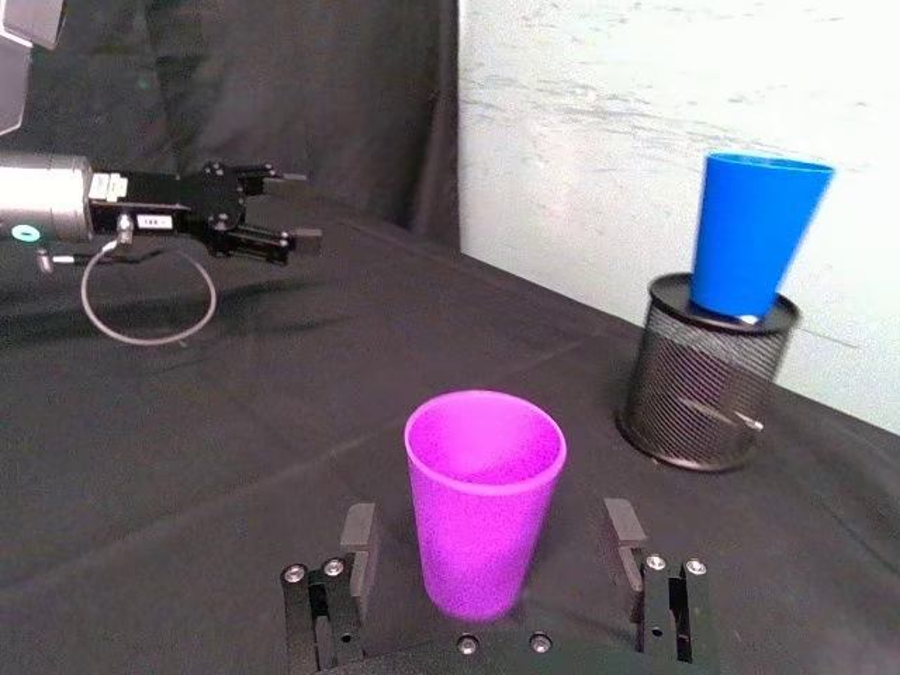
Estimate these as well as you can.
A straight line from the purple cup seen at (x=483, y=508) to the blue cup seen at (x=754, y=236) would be 0.208 metres long.
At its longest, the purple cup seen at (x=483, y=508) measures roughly 0.093 metres.
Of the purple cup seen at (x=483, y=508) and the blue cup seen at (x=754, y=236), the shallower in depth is the purple cup.
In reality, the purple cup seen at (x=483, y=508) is 0.054 metres wide.
